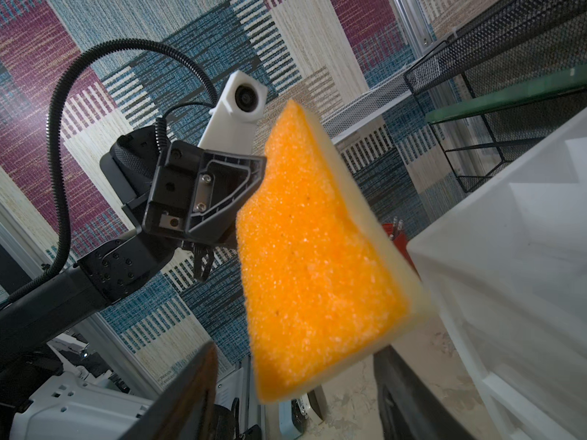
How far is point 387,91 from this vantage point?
1.958 ft

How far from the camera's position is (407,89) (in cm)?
58.7

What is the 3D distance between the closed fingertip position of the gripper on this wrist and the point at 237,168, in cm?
12.6

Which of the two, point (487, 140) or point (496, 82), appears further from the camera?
point (487, 140)

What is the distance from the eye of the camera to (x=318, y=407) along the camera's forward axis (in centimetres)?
43.9

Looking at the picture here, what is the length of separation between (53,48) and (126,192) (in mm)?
532

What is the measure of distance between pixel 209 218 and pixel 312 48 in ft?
1.90

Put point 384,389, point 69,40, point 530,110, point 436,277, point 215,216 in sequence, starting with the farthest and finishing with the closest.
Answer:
point 69,40
point 530,110
point 436,277
point 215,216
point 384,389

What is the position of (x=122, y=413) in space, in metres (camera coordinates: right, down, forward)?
(-0.220, 0.232, 0.322)

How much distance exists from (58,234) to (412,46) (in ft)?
3.13

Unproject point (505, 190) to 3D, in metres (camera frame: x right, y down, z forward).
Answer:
(0.175, -0.022, 0.201)

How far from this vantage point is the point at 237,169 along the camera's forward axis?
184 mm

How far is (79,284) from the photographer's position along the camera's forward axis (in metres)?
0.26

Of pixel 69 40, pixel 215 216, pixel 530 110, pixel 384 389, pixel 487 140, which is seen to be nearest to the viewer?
pixel 384 389

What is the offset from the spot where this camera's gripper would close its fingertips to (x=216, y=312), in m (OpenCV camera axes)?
(-0.207, 0.181, 0.572)

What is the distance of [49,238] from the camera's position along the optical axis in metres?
0.58

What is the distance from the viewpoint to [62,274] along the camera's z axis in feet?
0.86

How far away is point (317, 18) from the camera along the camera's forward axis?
0.58 m

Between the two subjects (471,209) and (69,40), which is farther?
(69,40)

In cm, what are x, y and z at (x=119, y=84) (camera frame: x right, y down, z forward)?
(-38.3, -27.7, 54.5)

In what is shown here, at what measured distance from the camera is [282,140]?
0.440 feet

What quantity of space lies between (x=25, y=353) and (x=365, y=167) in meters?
0.68

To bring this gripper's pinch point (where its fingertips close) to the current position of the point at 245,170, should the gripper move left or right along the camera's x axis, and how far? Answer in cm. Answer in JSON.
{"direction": "left", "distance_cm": 3.5}

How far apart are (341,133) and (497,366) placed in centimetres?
50.2

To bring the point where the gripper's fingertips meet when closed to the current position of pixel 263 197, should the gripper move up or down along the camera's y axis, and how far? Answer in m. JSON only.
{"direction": "up", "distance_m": 0.061}

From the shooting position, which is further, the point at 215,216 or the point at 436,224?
the point at 436,224

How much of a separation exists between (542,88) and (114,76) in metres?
0.76
